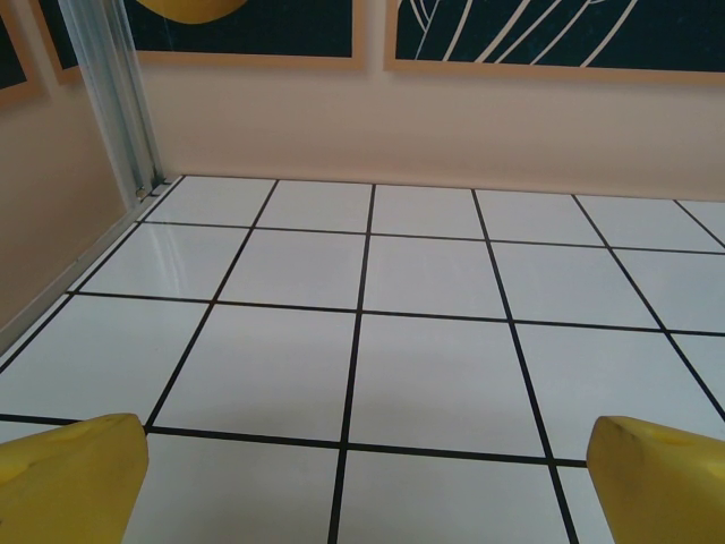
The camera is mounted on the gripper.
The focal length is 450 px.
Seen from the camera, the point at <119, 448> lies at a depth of 86 millimeters.
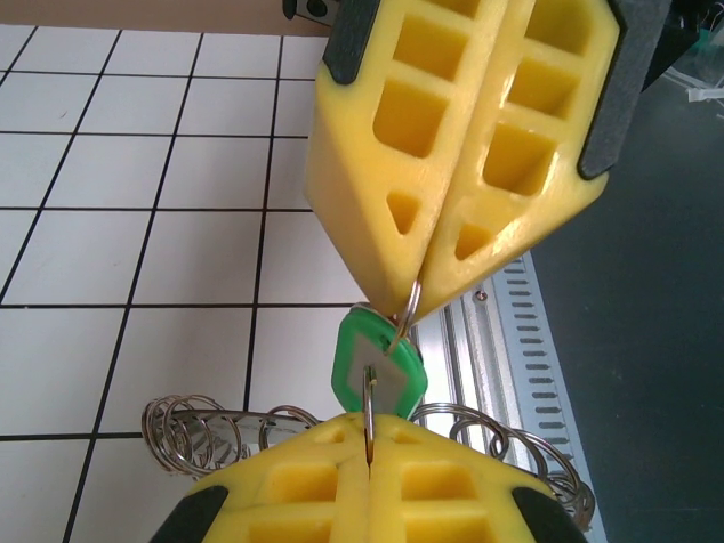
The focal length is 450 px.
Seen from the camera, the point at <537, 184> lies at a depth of 77 millimeters.
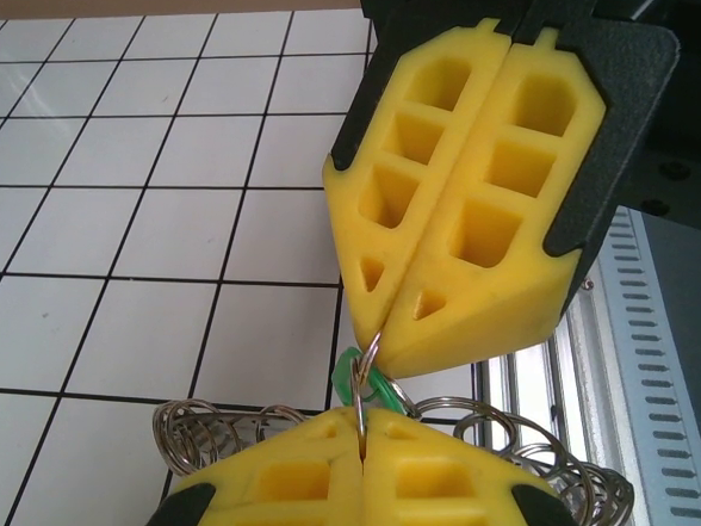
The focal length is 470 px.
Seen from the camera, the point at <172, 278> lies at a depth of 392 millimeters.
